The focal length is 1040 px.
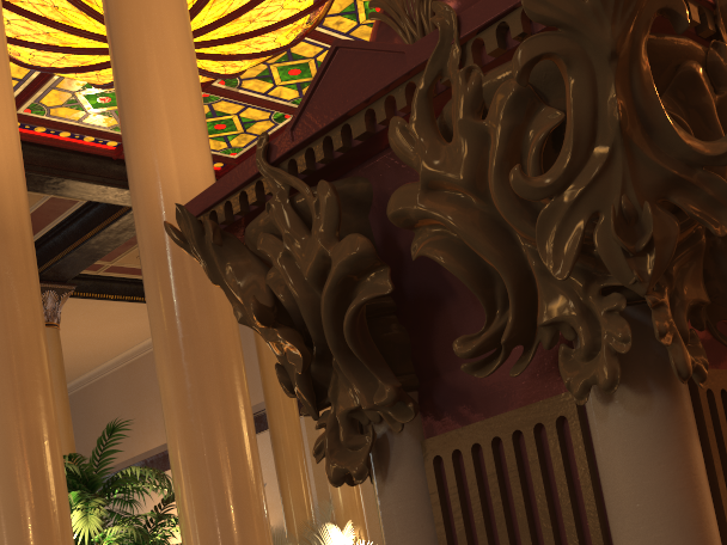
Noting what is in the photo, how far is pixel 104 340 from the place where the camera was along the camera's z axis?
18599mm

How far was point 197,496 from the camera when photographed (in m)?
4.19

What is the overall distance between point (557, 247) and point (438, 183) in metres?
0.10

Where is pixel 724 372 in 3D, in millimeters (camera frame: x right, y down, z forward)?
(261, 69, 724)

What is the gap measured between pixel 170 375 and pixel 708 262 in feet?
12.6

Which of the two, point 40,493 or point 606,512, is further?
point 40,493

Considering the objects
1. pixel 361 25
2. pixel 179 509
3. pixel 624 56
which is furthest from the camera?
pixel 361 25

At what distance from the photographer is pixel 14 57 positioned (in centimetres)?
938

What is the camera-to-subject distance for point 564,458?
0.70 meters

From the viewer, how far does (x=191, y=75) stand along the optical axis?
15.8 feet

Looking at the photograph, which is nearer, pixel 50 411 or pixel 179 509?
pixel 50 411

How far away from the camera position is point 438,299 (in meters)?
0.78

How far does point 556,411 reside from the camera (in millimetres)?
704

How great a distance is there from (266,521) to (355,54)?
3.71 meters

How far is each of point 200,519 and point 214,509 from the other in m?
0.07

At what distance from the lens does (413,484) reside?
80 centimetres

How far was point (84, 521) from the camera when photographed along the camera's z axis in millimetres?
4486

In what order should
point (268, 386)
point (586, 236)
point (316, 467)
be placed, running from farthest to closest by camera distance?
point (316, 467)
point (268, 386)
point (586, 236)

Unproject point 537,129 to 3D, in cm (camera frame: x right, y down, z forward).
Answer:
(11, -9, 66)

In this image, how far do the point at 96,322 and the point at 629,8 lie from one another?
17.5 meters

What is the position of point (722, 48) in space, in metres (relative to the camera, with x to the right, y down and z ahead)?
(0.23, -0.15, 0.67)

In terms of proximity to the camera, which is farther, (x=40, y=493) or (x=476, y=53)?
(x=40, y=493)

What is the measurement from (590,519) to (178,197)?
4011 millimetres
